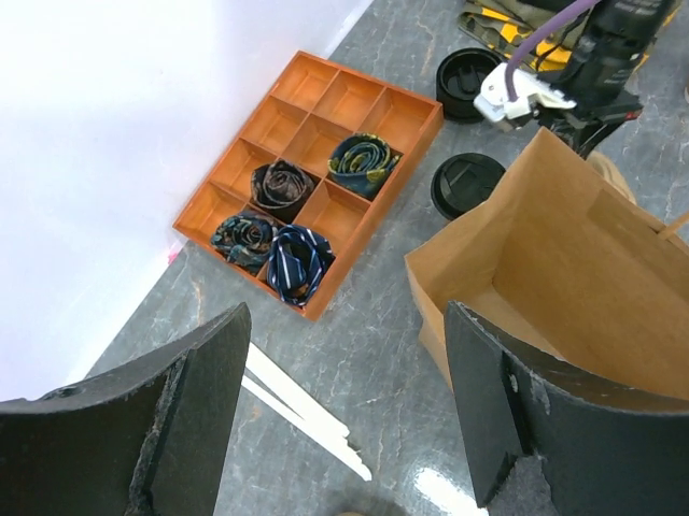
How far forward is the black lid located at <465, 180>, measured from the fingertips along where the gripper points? 29.1 cm.
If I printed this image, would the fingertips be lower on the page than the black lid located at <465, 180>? Yes.
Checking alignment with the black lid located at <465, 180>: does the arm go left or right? Right.
